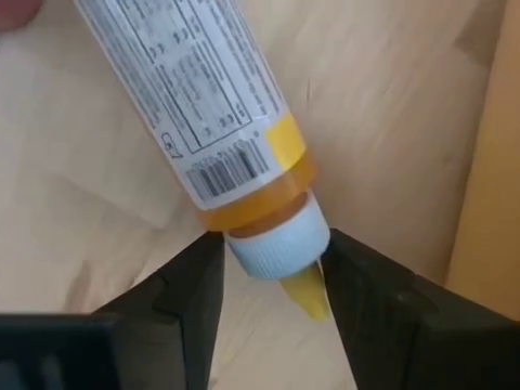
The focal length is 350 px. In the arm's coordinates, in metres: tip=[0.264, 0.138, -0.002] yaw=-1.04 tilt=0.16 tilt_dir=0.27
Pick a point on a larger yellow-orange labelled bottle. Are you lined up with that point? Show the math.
Larger yellow-orange labelled bottle: at (206, 98)
Going straight down, the gripper lands at: (271, 253)
Gap right in the image ~ -0.018 m
Gap up in the image ~ 0.046 m
Image right, in the arm's axes = (cos(yaw), sin(yaw)) = (cos(-1.04), sin(-1.04)) = (0.506, -0.862)
Image up, in the arm's axes = (-sin(yaw), cos(yaw)) = (0.862, 0.506)
Move = gap right * image right + gap up * image up = -0.018 * (0.506, -0.862) + 0.046 * (0.862, 0.506) = (0.031, 0.039) m
Goal = tip + move = (0.264, 0.138) + (0.031, 0.039) = (0.295, 0.177) m
Length of the move = sqrt(0.031**2 + 0.039**2) = 0.050 m
Lined up (within 0.02 m)? 0.050 >= 0.02, so no
